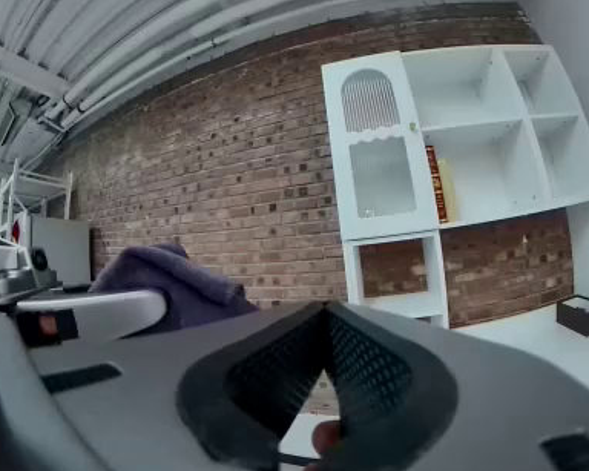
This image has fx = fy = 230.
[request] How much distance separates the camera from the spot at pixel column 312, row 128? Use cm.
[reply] 105.2
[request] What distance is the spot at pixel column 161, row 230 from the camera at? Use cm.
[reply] 141.0
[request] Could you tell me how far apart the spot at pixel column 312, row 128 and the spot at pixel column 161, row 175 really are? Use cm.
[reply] 104.1
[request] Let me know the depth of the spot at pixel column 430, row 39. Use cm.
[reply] 80.8
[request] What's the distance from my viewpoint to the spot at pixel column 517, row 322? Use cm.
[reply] 68.1
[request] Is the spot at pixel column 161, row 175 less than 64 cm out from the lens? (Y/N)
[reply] N
